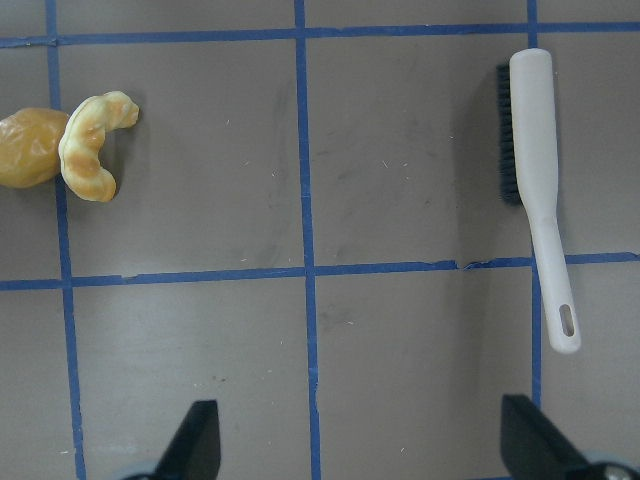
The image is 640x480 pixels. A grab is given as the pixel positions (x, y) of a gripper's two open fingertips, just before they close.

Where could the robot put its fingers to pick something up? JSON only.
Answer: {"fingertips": [[491, 206], [570, 188]]}

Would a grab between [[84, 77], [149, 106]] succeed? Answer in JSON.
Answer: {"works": false, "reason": "slips"}

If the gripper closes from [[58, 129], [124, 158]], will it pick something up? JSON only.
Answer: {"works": true}

